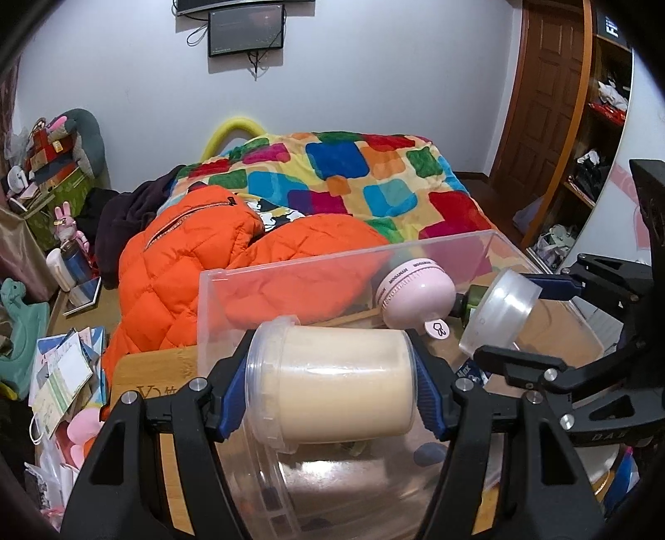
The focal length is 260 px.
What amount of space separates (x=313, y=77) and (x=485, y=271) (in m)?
1.491

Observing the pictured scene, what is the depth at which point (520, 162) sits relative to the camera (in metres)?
1.606

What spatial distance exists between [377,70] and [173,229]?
1603mm

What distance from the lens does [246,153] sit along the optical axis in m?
0.739

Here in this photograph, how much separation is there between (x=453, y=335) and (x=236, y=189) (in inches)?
21.74

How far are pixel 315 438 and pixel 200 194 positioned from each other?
0.368 m

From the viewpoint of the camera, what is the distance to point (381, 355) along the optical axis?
0.095 metres

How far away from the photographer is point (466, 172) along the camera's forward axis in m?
2.062

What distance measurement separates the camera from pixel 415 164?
2.146 ft

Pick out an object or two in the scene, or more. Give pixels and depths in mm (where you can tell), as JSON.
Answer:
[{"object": "clear rectangular plastic bin", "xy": [249, 287]}, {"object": "glossy pink domed gadget", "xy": [416, 297], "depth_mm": 170}, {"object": "smooth cream-filled clear plastic tub", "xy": [333, 384]}]

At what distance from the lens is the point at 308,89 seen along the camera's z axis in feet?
4.038

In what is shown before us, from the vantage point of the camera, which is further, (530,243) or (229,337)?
(530,243)

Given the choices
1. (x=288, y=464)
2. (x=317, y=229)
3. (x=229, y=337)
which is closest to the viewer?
(x=288, y=464)

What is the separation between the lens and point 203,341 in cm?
10.7

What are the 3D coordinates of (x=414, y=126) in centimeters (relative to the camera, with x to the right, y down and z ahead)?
(59.6, -104.0, 160.1)

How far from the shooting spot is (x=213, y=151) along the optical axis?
1300 mm

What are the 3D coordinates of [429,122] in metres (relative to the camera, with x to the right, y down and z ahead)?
(0.727, -1.098, 1.598)

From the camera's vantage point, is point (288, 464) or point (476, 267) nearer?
point (288, 464)
